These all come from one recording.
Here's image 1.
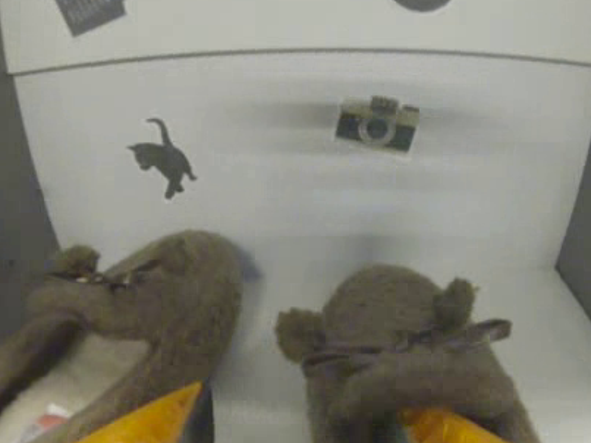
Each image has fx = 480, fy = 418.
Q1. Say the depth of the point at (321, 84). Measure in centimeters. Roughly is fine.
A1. 25cm

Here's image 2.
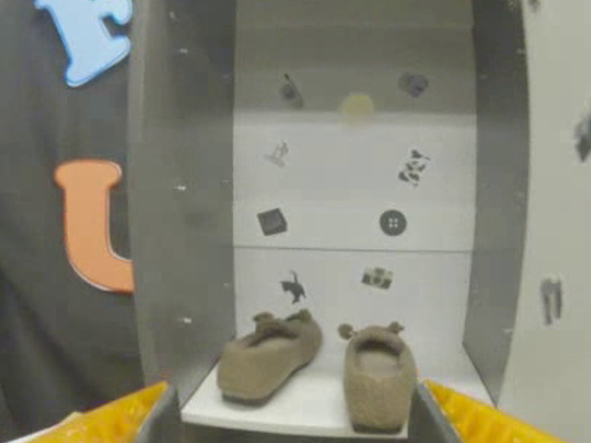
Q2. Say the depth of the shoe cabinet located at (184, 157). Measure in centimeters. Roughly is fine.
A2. 51cm

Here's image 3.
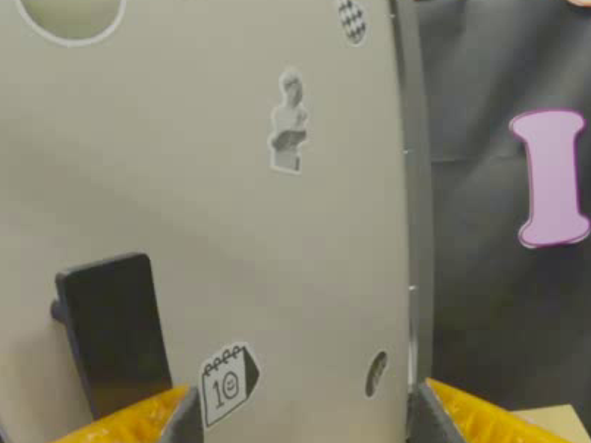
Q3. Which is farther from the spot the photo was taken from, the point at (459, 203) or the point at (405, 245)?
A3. The point at (459, 203)

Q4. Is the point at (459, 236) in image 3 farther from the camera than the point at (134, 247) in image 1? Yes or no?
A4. Yes

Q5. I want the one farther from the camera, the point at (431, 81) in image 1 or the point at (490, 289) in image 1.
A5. The point at (490, 289) in image 1

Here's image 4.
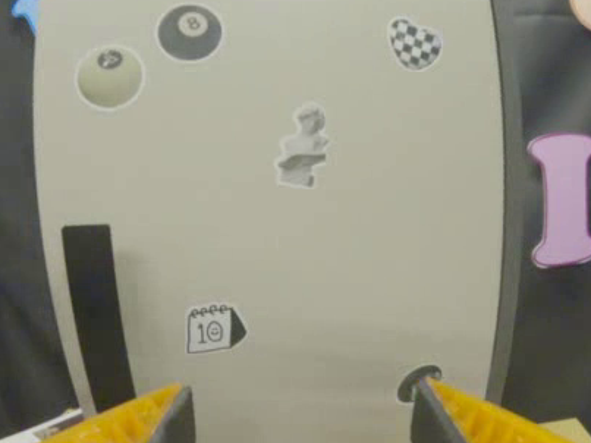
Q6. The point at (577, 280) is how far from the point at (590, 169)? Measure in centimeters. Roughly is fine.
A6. 26cm

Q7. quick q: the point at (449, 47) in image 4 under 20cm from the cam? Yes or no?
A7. No

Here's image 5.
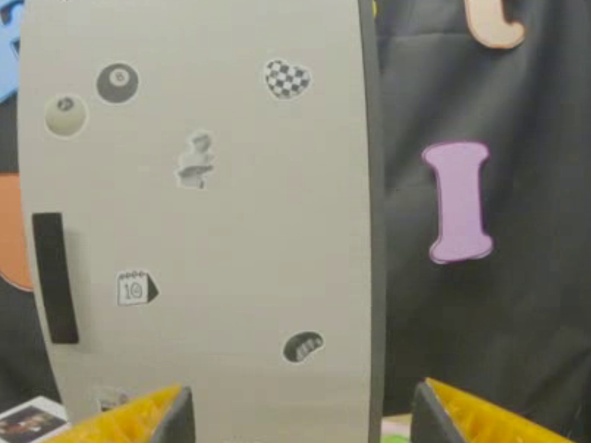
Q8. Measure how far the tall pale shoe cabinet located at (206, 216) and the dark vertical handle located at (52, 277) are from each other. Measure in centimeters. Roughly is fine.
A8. 17cm

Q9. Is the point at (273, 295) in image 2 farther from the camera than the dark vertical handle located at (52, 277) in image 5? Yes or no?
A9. Yes

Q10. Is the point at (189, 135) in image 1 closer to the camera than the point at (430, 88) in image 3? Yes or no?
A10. Yes

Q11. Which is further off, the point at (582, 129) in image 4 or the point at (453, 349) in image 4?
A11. The point at (582, 129) in image 4

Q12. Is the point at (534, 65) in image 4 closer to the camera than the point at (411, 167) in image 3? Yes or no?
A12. No

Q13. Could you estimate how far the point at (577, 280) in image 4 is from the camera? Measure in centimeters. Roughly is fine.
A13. 84cm

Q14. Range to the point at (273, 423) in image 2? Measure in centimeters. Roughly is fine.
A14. 46cm

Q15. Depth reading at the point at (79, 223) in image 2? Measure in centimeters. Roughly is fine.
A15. 92cm

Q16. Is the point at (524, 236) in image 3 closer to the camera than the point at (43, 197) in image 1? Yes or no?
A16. No

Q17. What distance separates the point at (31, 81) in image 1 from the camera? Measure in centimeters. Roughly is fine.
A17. 24cm

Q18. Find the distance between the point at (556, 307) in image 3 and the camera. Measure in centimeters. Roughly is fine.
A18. 86cm

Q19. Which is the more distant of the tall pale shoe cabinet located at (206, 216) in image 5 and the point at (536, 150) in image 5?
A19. The point at (536, 150) in image 5

